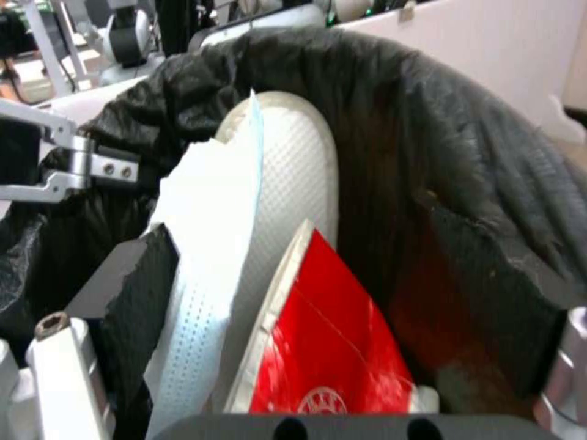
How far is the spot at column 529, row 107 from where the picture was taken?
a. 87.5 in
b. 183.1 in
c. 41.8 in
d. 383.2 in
c
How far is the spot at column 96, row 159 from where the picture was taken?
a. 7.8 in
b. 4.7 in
a
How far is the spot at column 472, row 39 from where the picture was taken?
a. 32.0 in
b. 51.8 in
a
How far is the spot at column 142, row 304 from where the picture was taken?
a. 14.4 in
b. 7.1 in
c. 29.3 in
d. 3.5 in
d
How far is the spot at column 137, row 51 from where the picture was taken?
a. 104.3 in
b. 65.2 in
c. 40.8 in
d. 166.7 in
b
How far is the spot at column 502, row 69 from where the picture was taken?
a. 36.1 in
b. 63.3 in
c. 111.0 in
a
